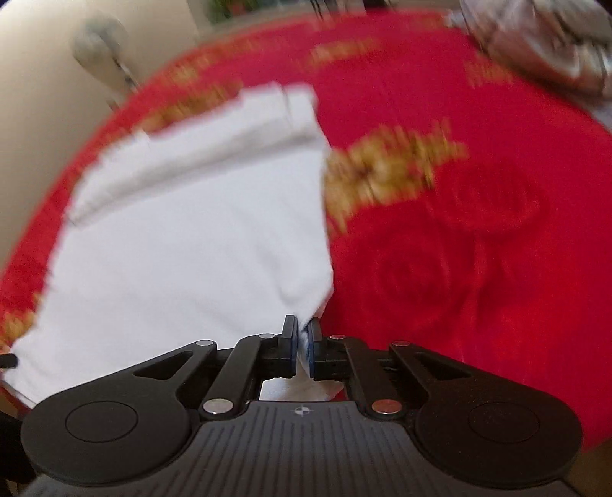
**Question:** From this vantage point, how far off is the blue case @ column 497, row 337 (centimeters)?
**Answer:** No blue case in view

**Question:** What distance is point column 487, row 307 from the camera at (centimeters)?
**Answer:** 20.3 cm

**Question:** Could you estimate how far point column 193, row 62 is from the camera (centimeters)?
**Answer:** 102.0 cm

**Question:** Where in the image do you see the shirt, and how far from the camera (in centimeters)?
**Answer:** column 184, row 245, 30.5 cm

